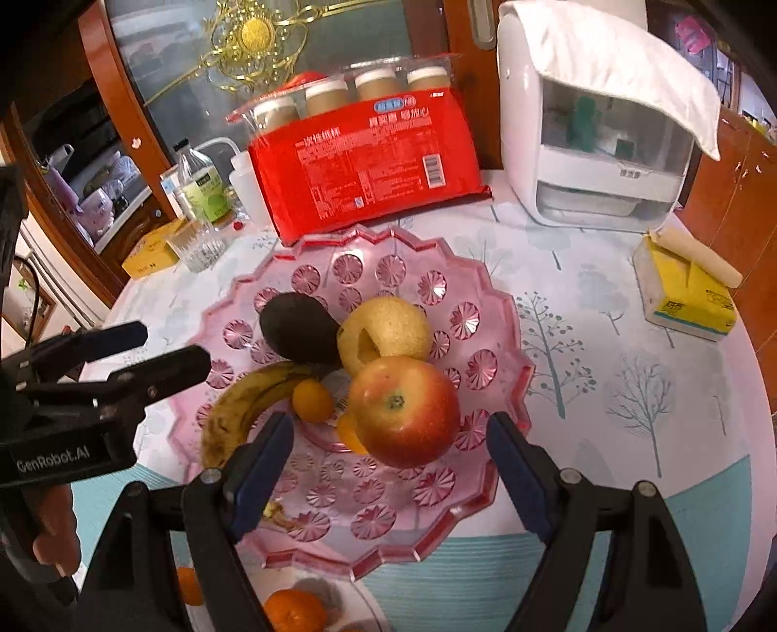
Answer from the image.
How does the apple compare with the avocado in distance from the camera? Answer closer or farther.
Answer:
closer
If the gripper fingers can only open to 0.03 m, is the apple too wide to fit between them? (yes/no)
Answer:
yes
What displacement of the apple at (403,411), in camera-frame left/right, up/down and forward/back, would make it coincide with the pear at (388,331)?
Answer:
left by 0.01 m, up by 0.04 m, forward by 0.04 m
